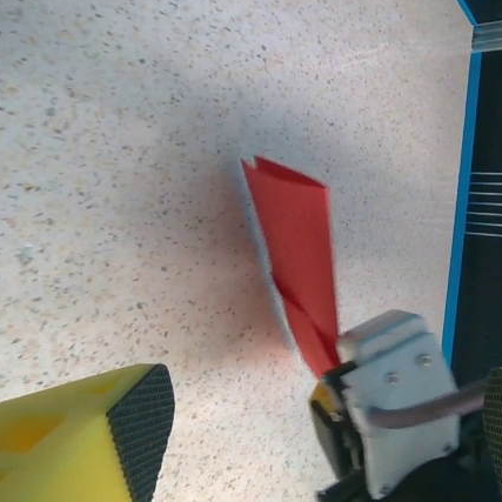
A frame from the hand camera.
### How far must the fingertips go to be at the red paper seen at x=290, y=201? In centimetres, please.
18

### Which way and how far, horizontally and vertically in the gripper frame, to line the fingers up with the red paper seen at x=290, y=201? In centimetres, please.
left by 2 / down by 4

